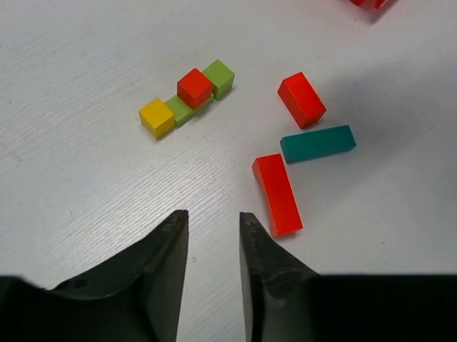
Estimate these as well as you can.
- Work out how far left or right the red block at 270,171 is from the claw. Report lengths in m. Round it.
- Just about 0.05 m right.
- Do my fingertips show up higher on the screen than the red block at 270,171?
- No.
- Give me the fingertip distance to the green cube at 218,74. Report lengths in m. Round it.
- The gap is 0.25 m.
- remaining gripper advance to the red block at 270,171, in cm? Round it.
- Something like 14 cm.
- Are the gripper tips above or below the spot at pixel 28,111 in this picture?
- The gripper tips appear below the spot at pixel 28,111 in the picture.
